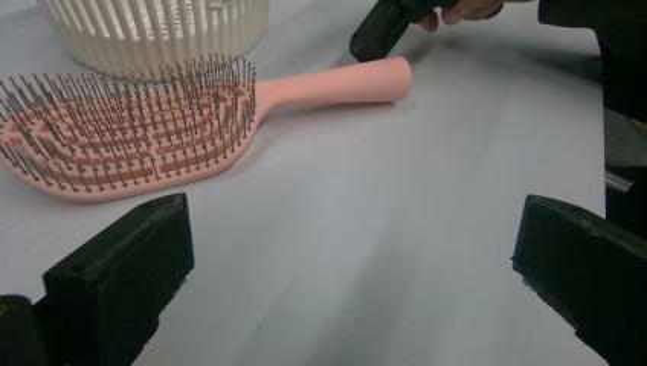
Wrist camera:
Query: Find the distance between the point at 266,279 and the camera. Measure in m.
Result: 0.149 m
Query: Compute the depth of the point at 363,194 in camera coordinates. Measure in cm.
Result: 18.6 cm
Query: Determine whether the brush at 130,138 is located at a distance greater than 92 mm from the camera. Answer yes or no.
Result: yes
